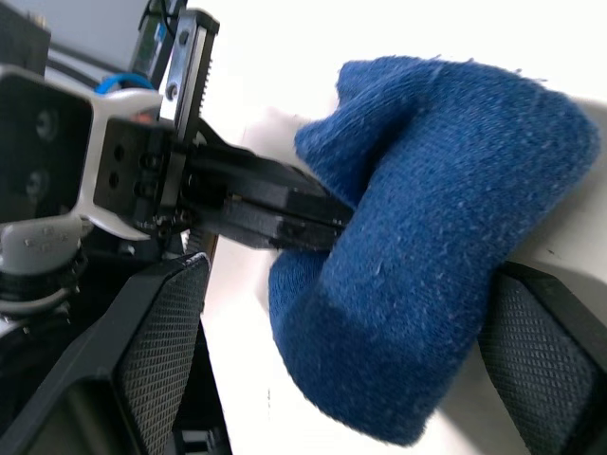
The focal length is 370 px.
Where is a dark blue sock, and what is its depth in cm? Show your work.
Position in the image: (450, 155)
Edges: (296, 383), (495, 68)
Apparent span = sqrt((495 - 296)**2 + (383 - 68)**2) = 373 px
Physical span ~ 8.2 cm
Distance from the camera = focal length * physical span / apparent span = 370 * 8.2 / 373 = 8.1 cm
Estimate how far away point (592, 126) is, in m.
0.070
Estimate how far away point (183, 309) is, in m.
0.083
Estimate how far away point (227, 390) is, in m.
0.204
